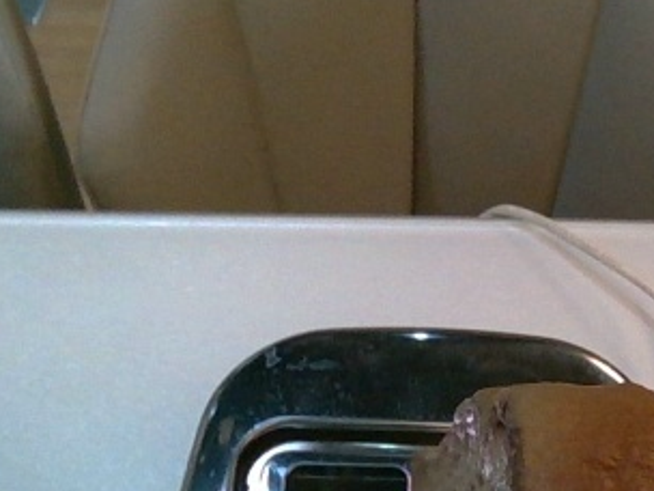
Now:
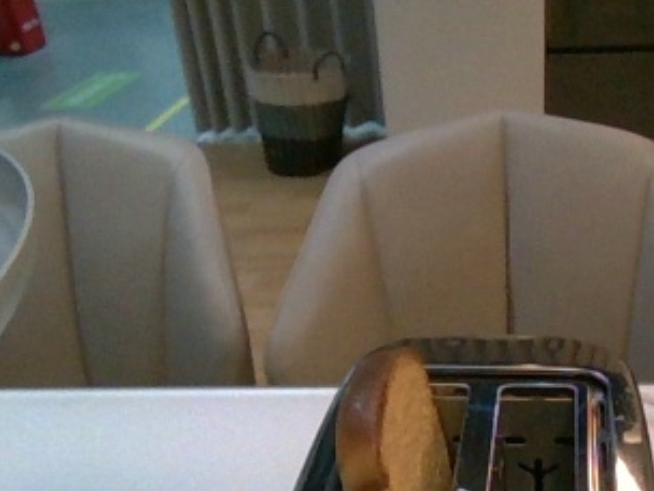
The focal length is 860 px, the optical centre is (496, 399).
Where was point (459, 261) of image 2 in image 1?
[350, 4]
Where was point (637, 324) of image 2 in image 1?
[589, 107]
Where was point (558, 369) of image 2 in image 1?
hidden
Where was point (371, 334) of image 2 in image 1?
[229, 116]
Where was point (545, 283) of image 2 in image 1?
[469, 40]
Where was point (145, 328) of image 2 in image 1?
out of view
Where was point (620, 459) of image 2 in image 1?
out of view
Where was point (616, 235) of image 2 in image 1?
out of view
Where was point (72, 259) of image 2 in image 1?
out of view
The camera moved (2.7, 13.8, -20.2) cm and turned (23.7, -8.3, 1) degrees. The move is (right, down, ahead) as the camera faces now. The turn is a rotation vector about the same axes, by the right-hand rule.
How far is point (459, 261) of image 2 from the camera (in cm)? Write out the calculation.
Same point in image 1: (350, 4)
Lens distortion: small
With the camera's turn undone = (350, 4) rotated by (-23.7, 8.3, -1) degrees = (482, 389)
Parallax in y = 389 − 261 = 128 px
Pixels from centre = 389 − 399 = -10 px
Depth = (focal length × move down − pixels from centre × move ahead) ÷ parallax = (860 × 13.8 − (-10) × (-20.2)) ÷ 128 = (11868 − 202) ÷ 128 = 11666 ÷ 128 = 91.1 cm
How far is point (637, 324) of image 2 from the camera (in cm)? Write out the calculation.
Same point in image 1: (589, 107)
Lens distortion: small
With the camera's turn undone = (589, 107) rotated by (-23.7, 8.3, -1) degrees = (710, 469)
Parallax in y = 469 − 324 = 145 px
Pixels from centre = 469 − 399 = 70 px
Depth = (focal length × move down − pixels from centre × move ahead) ÷ parallax = (860 × 13.8 − 70 × (-20.2)) ÷ 145 = (11868 − (-1414)) ÷ 145 = 13282 ÷ 145 = 91.6 cm
